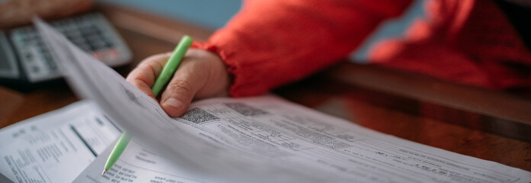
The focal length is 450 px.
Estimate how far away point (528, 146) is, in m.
0.375
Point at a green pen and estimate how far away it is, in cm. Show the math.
Pixel: (156, 91)
Endpoints: (101, 174), (188, 36)
Apparent span = √((188 − 101)² + (174 − 36)²) = 163 px
Physical span ≈ 13.5 cm
Depth = focal length × physical span / apparent span = 450 × 13.5 / 163 = 37.3 cm
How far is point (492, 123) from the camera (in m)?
0.406
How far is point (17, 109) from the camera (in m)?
0.446
